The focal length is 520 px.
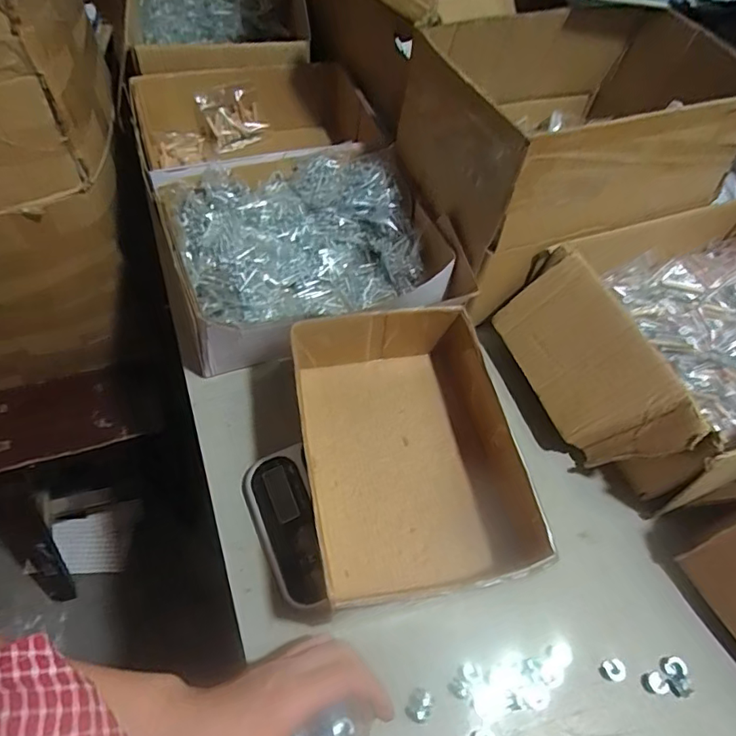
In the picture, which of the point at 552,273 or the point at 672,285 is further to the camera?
the point at 672,285

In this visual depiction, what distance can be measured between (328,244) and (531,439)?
1.089 ft

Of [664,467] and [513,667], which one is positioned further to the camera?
[664,467]

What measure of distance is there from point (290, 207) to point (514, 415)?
0.343m

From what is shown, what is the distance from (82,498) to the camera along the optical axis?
1.134 metres

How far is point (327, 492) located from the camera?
0.461m

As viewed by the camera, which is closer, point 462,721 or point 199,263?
point 462,721

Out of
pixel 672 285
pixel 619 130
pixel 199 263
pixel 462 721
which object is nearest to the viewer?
pixel 462 721

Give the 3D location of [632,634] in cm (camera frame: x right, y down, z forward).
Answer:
(23.1, 23.3, 45.3)

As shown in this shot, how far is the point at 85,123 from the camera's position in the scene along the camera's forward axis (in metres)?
0.643

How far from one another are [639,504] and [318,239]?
45.8 cm

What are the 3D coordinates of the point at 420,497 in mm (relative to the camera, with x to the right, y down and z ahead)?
(48, 117, 469)

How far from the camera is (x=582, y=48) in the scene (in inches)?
24.92

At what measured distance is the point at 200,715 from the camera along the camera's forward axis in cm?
34.0

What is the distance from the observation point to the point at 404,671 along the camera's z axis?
42.5cm

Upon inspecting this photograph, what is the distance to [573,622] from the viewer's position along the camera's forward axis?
456mm

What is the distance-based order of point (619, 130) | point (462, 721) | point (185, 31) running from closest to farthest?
point (462, 721), point (619, 130), point (185, 31)

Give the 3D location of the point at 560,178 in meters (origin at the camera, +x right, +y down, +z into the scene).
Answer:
(0.178, -0.175, 0.479)

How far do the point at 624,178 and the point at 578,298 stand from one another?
0.123 meters

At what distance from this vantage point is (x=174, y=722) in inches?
13.23

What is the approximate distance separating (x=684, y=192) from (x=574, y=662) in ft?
1.605

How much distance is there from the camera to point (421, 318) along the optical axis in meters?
0.505

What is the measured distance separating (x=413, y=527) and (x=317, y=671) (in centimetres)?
13.8
